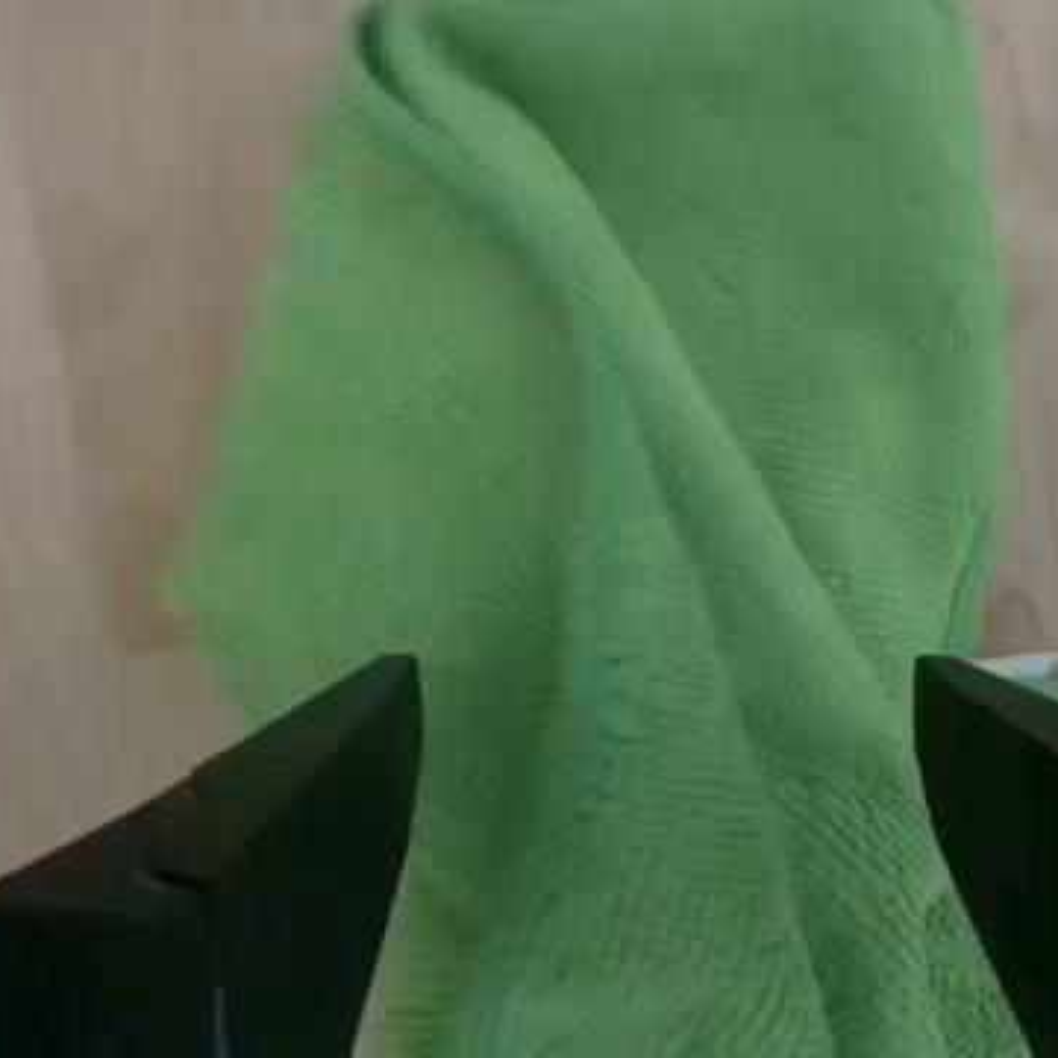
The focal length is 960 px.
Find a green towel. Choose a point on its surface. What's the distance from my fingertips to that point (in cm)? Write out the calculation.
Where the fingertips would meet: pixel (673, 698), depth ≈ 10.9 cm
Green towel: pixel (633, 501), depth ≈ 14.6 cm
Ahead = object depth - fingertip depth = 14.6 - 10.9 = 3.7 cm
Right of the fingertips ≈ -0.3 cm
Down from the fingertips ≈ -2.4 cm
Straight-line distance = sqrt(ahead^2 + right^2 + down^2) = sqrt(3.7^2 + (-0.3)^2 + (-2.4)^2) = 4.4 cm
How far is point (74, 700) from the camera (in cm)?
14.2
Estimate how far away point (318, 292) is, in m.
0.141
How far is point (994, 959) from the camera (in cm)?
8.5
